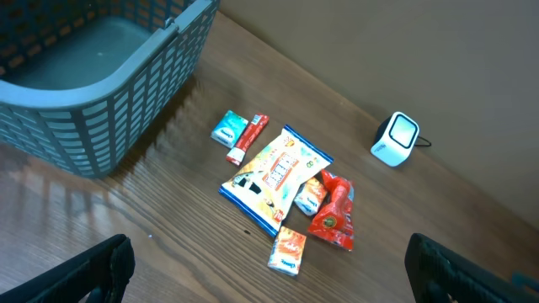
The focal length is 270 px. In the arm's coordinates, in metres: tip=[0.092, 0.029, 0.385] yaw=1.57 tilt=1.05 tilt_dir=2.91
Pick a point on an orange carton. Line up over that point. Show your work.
Orange carton: at (287, 252)
Going straight down, the gripper lands at: (171, 300)
Offset right in the image: about 0.184 m
Offset up in the image: about 0.081 m
Image right, in the arm's axes = (cos(yaw), sin(yaw)) = (cos(1.57), sin(1.57)) = (0.001, 1.000)
Image up, in the arm's axes = (-sin(yaw), cos(yaw)) = (-1.000, 0.001)
Move = offset right * image right + offset up * image up = 0.184 * (0.001, 1.000) + 0.081 * (-1.000, 0.001) = (-0.081, 0.184) m
Goal = tip + move = (0.092, 0.029) + (-0.081, 0.184) = (0.011, 0.213) m
Distance to move = sqrt((-0.081)^2 + 0.184^2) = 0.201 m
Already lined up (within 0.02 m)? 0.201 >= 0.02, so no
